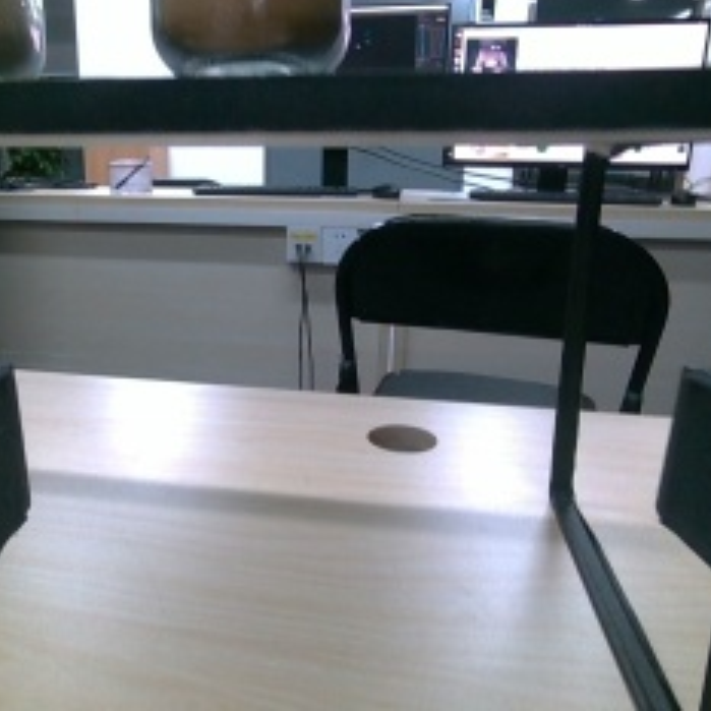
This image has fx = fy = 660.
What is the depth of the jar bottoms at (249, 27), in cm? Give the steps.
Real size ≈ 5.7 cm
Edge pixels: (151, 27), (349, 27)
Apparent size = 349 − 151 = 198 px
Depth = focal length × real size ÷ apparent size = 660 × 5.7 ÷ 198 = 19.0 cm
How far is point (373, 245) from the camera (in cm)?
89.9
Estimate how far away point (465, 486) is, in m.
0.409
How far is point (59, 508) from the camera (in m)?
0.380
